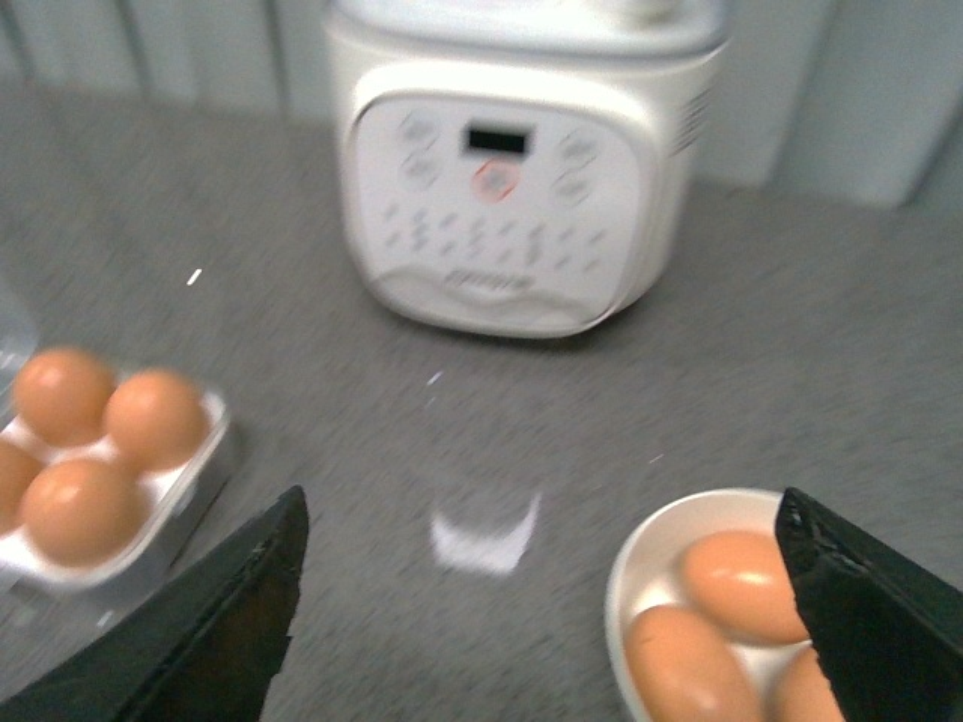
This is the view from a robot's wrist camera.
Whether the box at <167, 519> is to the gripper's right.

no

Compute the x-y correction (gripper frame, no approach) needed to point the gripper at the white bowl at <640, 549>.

Go 2.1 inches to the right and 4.2 inches down.

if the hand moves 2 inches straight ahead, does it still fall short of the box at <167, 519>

yes

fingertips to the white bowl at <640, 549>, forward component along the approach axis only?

It's 3.5 inches.

